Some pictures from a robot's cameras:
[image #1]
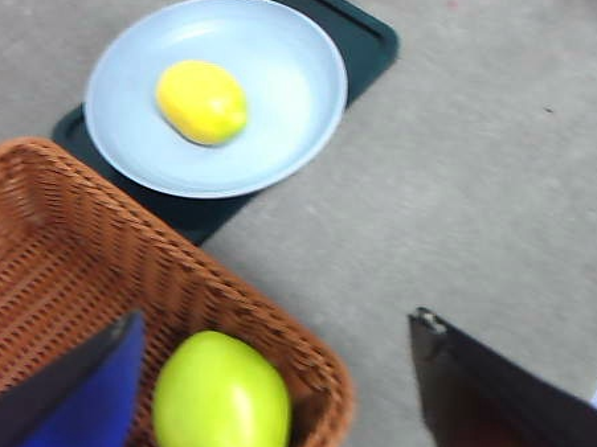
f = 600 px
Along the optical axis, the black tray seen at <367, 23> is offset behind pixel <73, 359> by 426 millimeters.
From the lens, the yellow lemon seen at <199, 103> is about 427 millimeters away.
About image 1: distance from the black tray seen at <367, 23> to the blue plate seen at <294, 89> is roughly 94 millimeters
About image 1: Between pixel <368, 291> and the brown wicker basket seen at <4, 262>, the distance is 255 millimeters.
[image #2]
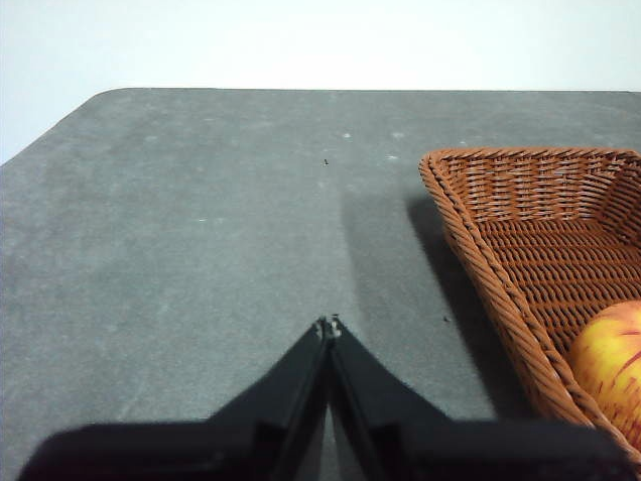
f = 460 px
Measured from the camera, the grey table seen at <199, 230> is 383 millimeters away.
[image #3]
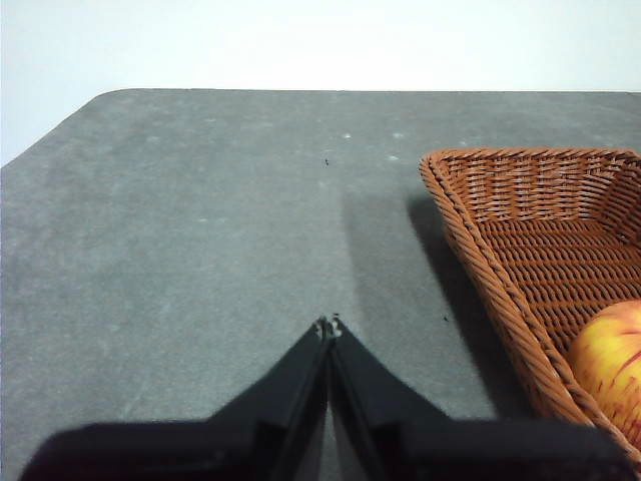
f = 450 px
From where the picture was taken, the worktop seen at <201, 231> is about 381 millimeters away.
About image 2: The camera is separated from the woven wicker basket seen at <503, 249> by 351 millimeters.
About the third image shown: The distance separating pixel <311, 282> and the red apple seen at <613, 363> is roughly 192 millimeters.
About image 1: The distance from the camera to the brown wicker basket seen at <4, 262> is 418 millimeters.
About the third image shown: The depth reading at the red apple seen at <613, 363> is 186 millimeters.
